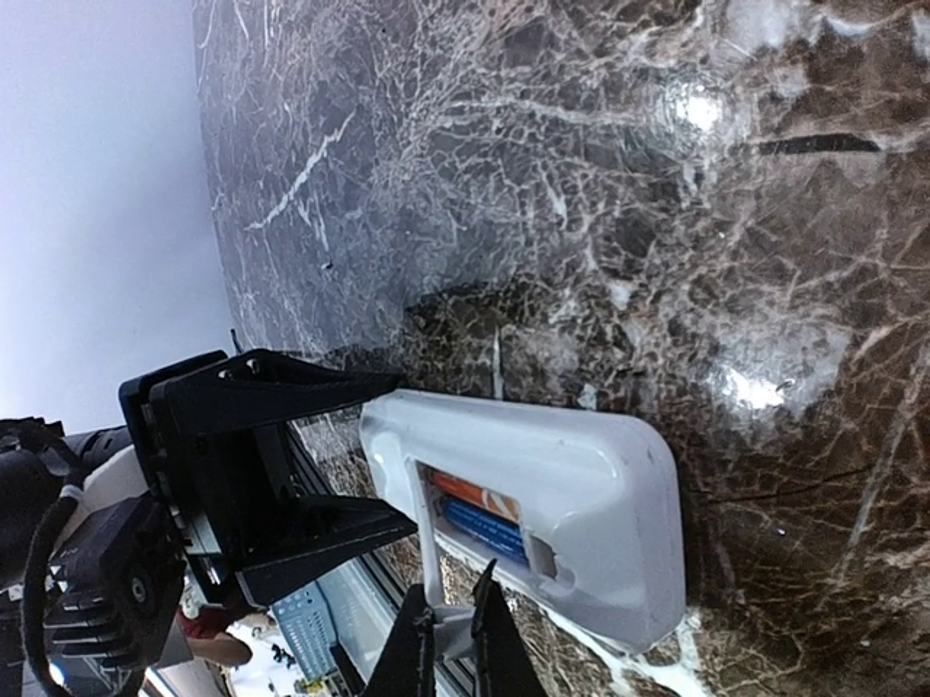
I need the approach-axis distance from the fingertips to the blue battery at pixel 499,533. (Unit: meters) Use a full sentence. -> Ignoring sideways offset, the blue battery at pixel 499,533 is ahead of the fingertips along the gripper's pointing direction by 0.026 meters.
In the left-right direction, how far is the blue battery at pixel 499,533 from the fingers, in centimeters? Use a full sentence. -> The lateral move that lines the hand up with the blue battery at pixel 499,533 is 1.2 centimeters to the right.
